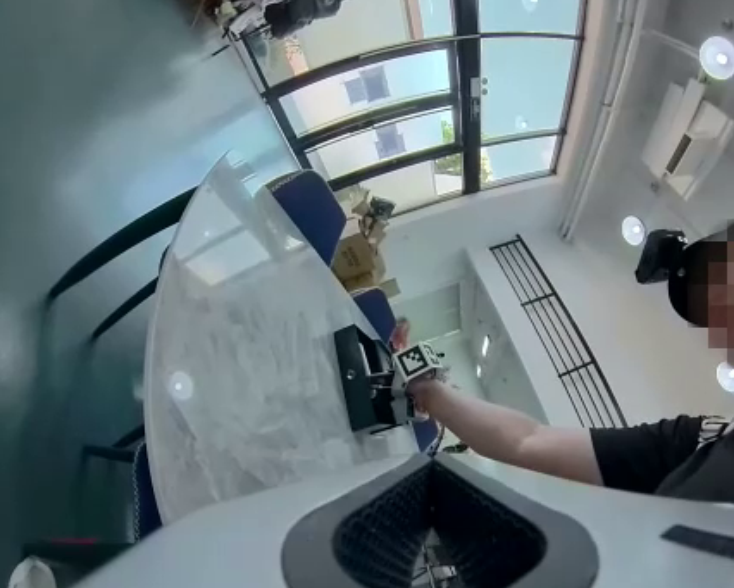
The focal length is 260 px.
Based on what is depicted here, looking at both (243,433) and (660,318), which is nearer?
(243,433)

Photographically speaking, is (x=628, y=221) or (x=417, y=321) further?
(x=417, y=321)

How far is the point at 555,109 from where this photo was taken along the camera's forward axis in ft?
10.413

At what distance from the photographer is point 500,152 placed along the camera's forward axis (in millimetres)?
3884

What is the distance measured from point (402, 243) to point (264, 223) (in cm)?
455.1

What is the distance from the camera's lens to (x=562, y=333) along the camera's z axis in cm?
373.4

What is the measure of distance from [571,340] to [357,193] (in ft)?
14.150

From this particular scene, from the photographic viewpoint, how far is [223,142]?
2269 mm

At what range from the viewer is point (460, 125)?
3474mm

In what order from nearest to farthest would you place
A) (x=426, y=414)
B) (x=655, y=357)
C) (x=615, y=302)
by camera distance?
(x=426, y=414)
(x=655, y=357)
(x=615, y=302)

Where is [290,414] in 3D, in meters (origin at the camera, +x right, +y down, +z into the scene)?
(-0.108, 0.158, 0.332)

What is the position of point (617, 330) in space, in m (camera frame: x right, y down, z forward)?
(4.318, 0.534, 3.224)

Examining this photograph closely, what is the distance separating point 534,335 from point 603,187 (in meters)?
3.338

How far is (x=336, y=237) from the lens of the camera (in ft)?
2.773

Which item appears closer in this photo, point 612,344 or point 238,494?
point 238,494

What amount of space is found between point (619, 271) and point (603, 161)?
2175mm

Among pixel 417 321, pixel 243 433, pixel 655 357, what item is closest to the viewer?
pixel 243 433

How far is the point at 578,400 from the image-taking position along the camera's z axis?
3096 mm

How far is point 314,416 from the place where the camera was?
387 millimetres

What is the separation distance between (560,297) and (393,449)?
4810 millimetres

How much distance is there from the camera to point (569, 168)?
3.757 m

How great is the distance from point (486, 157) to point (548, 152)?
4.296 ft

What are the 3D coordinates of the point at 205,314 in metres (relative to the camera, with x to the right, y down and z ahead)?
(-0.168, 0.018, 0.262)
